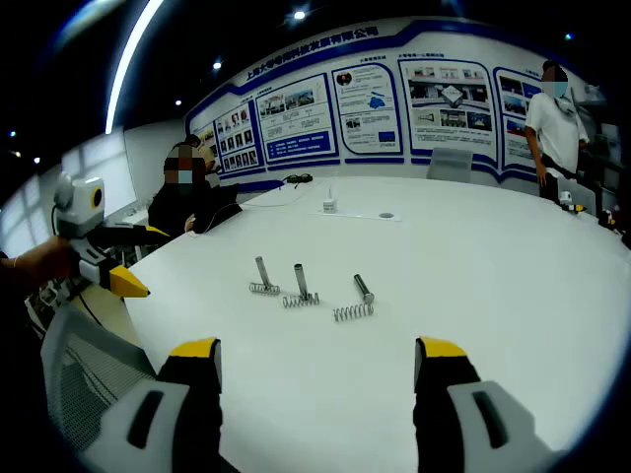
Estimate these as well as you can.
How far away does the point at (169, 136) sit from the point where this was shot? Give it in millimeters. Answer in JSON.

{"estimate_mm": 3286}

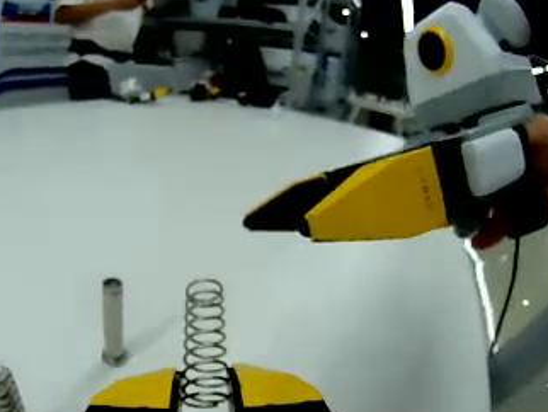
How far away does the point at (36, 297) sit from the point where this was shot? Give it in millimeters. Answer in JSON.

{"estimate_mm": 218}

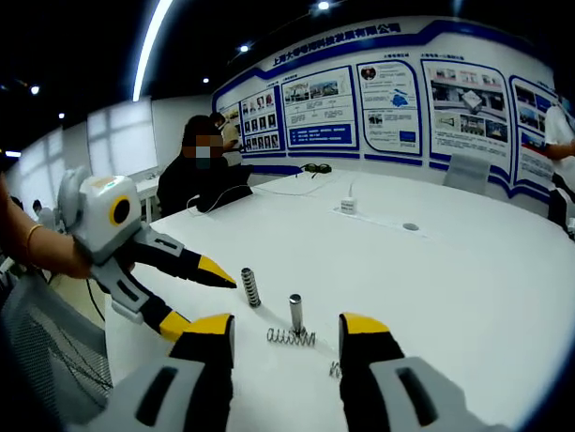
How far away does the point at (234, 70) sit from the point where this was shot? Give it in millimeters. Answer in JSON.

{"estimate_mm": 3117}

